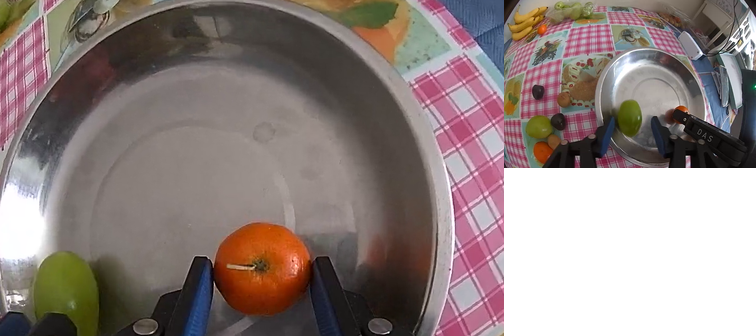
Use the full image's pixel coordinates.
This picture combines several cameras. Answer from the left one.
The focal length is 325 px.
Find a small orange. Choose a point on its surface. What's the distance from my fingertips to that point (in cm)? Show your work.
Where the fingertips would meet: at (261, 272), depth: about 12.9 cm
Small orange: at (263, 276), depth: about 11.1 cm
Ahead = object depth - fingertip depth = 11.1 - 12.9 = -1.8 cm
Right of the fingertips: about 0.1 cm
Down from the fingertips: about -0.4 cm
Straight-line distance = sqrt(ahead^2 + right^2 + down^2) = sqrt((-1.8)^2 + 0.1^2 + (-0.4)^2) = 1.8 cm
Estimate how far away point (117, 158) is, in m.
0.17
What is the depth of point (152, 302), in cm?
14.9
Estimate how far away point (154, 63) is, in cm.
17.1
